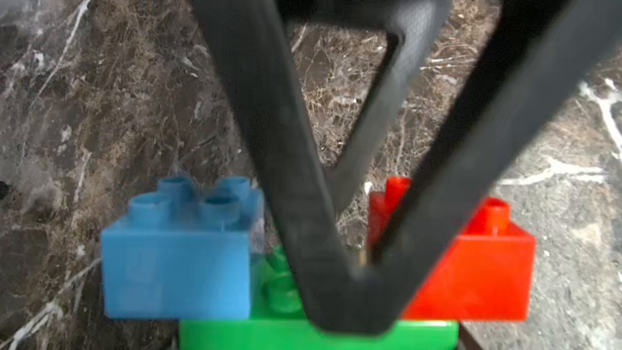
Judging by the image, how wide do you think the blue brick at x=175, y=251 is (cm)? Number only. 3.1
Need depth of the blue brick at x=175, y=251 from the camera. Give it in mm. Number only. 72
